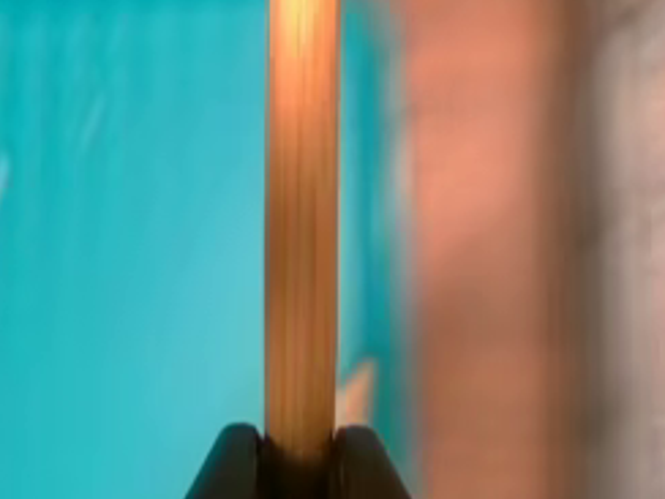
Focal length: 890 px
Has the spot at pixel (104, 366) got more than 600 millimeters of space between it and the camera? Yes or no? no
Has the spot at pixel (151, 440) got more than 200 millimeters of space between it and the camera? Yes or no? yes
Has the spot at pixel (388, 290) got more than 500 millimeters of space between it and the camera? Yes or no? no
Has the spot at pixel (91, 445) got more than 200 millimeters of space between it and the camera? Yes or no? yes
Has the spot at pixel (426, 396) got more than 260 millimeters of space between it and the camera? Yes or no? yes
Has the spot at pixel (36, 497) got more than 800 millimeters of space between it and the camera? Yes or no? no
